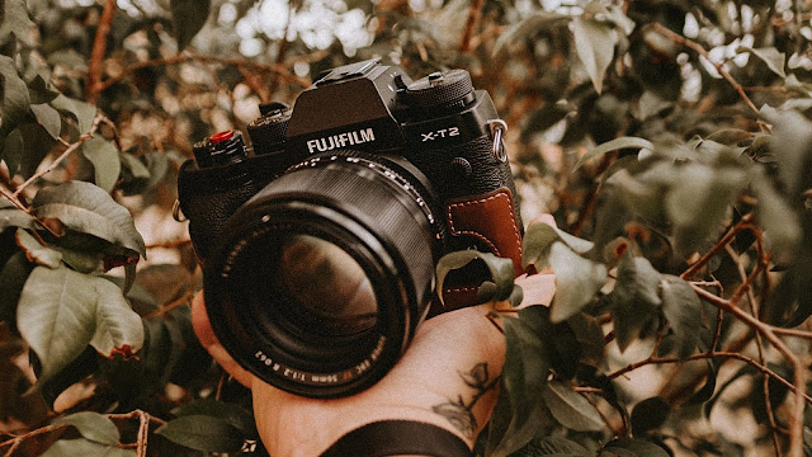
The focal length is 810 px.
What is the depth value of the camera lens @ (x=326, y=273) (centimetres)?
32.3cm

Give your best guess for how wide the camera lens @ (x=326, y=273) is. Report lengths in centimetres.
8.0cm

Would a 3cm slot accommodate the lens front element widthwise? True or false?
false

